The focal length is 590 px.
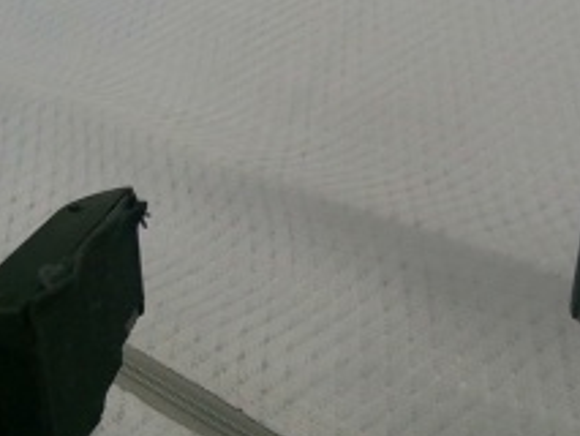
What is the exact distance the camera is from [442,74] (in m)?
0.22

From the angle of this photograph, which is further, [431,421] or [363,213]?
[363,213]

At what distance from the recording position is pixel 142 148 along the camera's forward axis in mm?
219

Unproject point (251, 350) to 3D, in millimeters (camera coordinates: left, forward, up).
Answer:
(11, 175, -38)

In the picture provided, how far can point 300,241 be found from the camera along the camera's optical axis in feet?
0.62

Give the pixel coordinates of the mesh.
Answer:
(439, 96)

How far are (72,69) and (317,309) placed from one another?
0.15 m

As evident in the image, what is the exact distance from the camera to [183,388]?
171 millimetres

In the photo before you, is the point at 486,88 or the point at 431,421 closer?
the point at 431,421

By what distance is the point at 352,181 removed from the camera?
7.83 inches

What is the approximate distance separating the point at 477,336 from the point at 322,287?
0.154ft

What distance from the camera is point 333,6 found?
0.24m

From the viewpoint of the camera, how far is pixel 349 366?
16.8 cm

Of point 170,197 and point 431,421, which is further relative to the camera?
point 170,197

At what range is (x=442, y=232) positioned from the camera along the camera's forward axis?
184mm

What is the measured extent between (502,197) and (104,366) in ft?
0.47

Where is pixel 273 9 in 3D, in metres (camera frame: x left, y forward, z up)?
(0.007, 0.249, 0.089)
